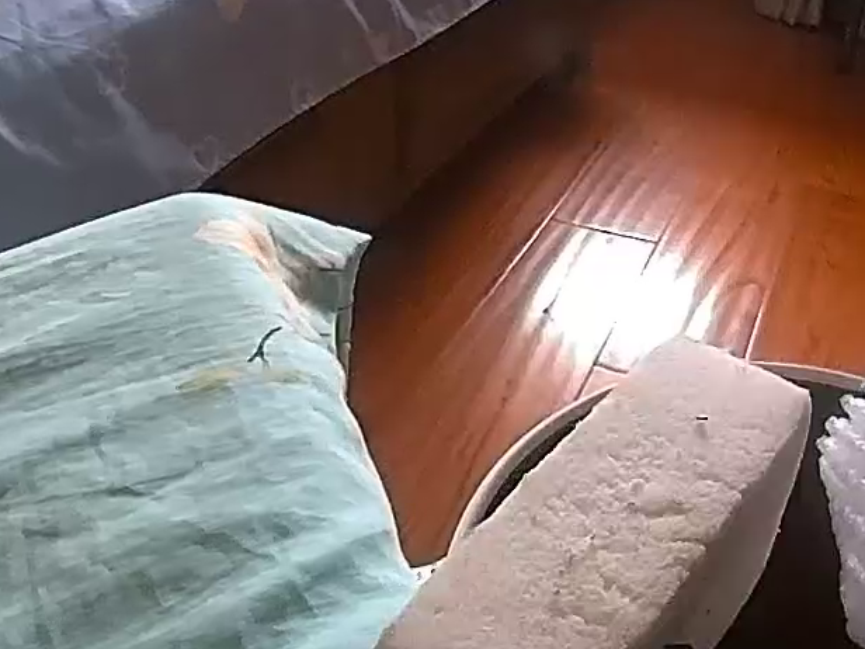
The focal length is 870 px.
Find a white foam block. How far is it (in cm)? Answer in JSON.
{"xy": [629, 547], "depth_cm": 10.7}
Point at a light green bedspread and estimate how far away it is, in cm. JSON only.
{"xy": [6, 572], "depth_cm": 19.3}
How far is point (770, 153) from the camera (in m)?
1.408
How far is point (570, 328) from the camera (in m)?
1.042
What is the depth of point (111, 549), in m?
0.197
